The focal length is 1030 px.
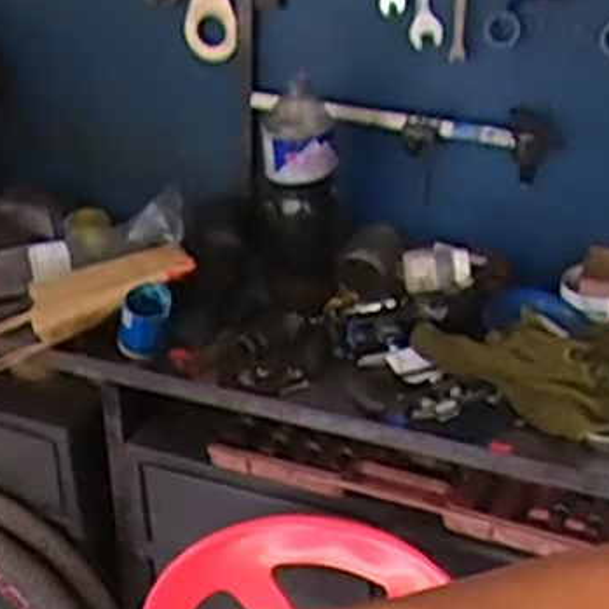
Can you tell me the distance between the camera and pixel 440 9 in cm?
129.0

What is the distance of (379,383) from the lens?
1188 mm

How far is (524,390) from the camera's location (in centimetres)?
109.4

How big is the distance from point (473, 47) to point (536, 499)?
1.835ft

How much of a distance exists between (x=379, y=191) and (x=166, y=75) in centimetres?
34.9

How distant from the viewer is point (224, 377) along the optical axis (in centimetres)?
122.2

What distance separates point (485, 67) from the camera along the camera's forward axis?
1278 mm

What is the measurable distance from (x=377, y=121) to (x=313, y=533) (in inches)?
22.32

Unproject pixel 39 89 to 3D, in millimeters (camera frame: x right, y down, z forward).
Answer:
(-410, -331, 1624)

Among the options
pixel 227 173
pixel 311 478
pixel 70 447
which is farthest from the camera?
pixel 227 173

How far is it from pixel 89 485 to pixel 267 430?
0.270 m

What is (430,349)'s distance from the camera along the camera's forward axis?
1201 millimetres

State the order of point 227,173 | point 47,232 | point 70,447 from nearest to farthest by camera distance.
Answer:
point 47,232, point 70,447, point 227,173

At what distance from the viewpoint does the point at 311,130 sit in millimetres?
1256

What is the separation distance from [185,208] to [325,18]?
1.192 ft

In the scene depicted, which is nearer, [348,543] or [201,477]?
[348,543]

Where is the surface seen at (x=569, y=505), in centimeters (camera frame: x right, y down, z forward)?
(27.9, 21.1, 107.5)

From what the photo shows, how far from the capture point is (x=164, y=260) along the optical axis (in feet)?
4.241

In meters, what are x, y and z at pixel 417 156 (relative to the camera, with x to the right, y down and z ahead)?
(0.148, -0.193, 1.360)

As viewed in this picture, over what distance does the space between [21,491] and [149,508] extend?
217mm

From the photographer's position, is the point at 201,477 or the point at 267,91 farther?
the point at 267,91

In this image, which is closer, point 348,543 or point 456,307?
point 348,543

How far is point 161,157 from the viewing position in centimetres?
156.9
